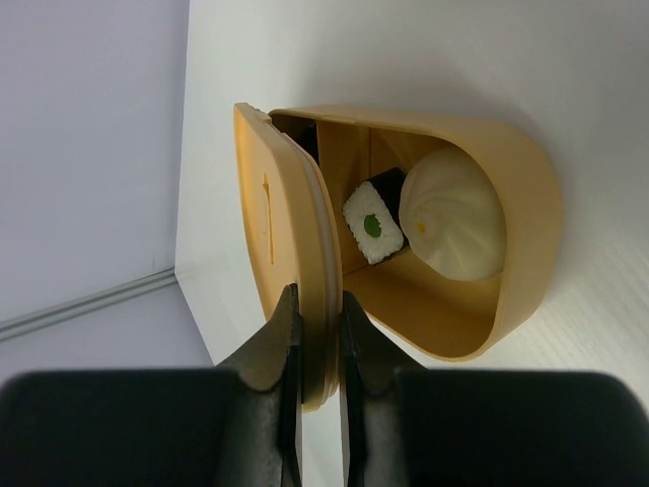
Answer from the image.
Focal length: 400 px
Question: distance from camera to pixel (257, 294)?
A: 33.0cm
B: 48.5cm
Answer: B

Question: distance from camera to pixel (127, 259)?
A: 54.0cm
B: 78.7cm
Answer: B

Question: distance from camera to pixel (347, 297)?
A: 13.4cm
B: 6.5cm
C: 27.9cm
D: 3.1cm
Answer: A

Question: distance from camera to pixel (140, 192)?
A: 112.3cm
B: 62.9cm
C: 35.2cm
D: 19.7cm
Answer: B

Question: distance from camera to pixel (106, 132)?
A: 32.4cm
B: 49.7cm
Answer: B

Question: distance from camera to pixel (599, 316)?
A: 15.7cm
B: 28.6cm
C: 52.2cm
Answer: A

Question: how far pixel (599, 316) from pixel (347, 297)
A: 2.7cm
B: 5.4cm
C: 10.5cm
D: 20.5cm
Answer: C

